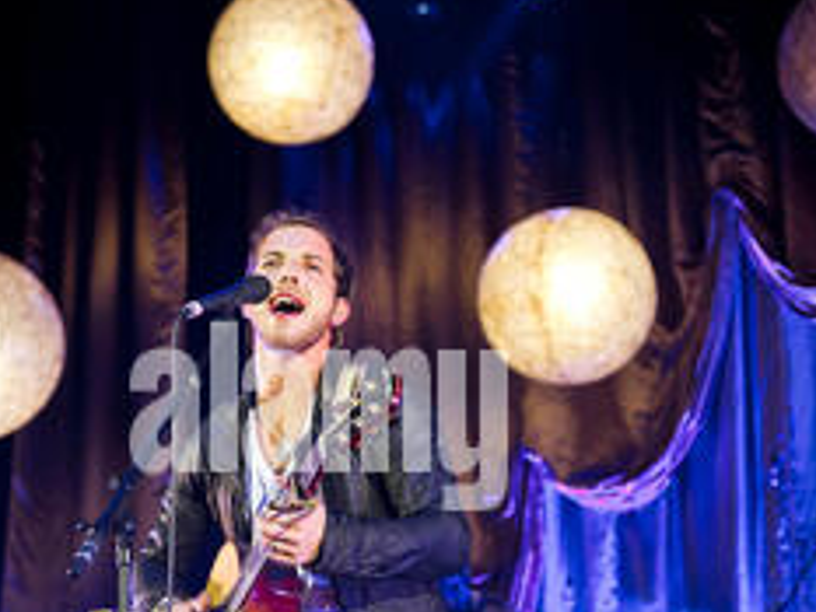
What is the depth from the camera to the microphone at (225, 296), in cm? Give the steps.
Edges: (178, 313), (271, 284)
Physical span across the line of sight ≈ 20.6 cm
Apparent span = √((271 - 178)² + (313 - 284)²) = 97 px
Focal length ≈ 1460 px
Depth = focal length · physical span / apparent span = 1460 · 20.6 / 97 = 310.1 cm
